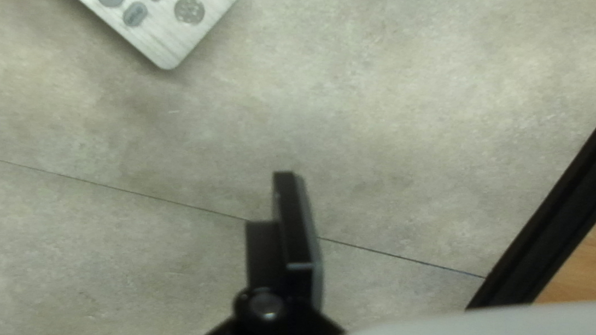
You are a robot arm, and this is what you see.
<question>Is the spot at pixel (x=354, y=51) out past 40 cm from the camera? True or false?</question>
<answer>False</answer>
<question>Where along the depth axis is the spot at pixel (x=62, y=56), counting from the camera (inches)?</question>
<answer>9.3 in</answer>
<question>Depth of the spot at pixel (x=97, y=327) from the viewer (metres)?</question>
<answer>0.314 m</answer>
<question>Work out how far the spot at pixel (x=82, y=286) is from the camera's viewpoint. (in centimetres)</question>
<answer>29.8 cm</answer>
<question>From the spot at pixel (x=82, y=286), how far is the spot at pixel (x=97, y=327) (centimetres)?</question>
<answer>3.1 cm</answer>
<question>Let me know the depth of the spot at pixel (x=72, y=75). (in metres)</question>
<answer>0.241 m</answer>
